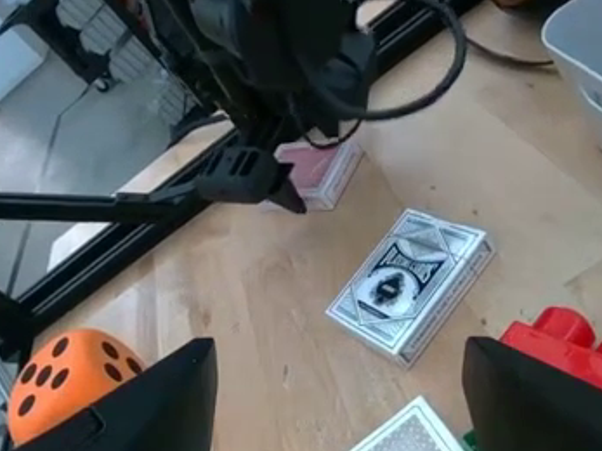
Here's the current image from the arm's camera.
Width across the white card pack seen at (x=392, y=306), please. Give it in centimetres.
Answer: 9 cm
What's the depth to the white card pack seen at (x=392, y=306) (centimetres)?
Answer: 33 cm
